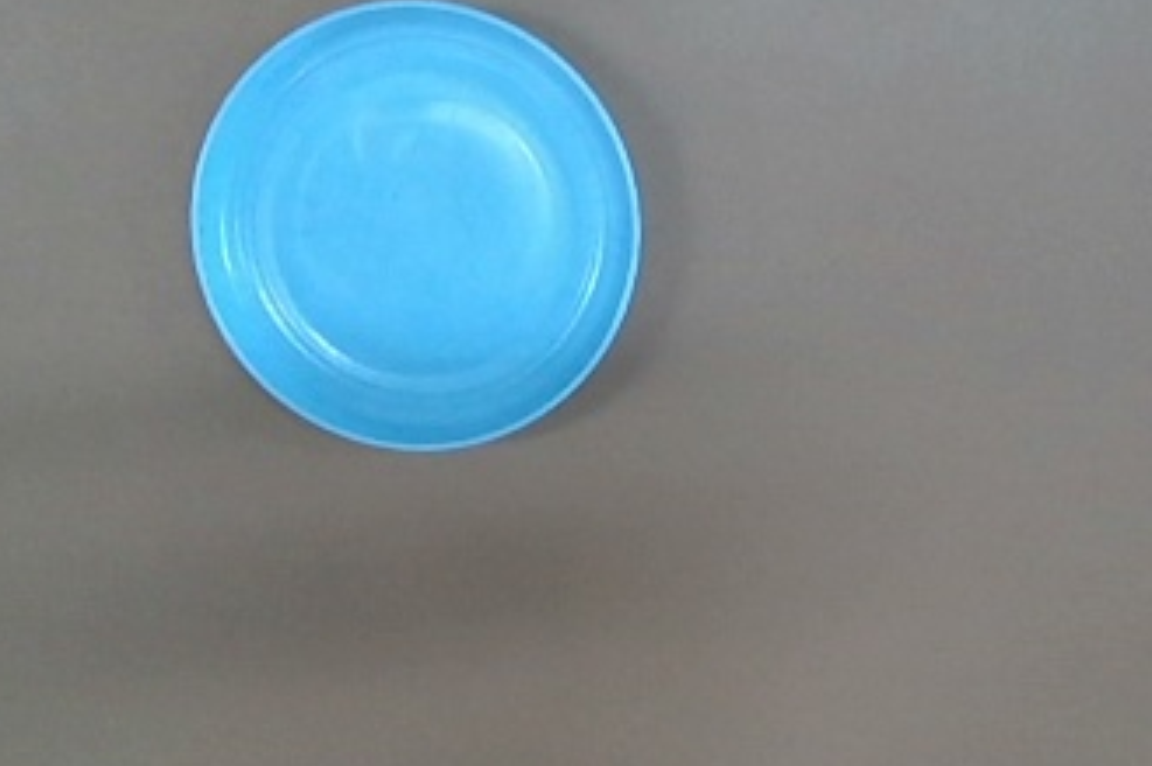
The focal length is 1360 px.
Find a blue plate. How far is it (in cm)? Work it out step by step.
Pixel: (418, 201)
Endpoints: (416, 1), (416, 449)
Size in the image = 449 - 1 = 448 px
Physical size ~ 19.8 cm
Distance = focal length * physical size / size in the image = 1360 * 19.8 / 448 = 60.1 cm
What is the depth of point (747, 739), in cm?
65.9
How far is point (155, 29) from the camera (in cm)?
60.9
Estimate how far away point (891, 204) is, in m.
0.610
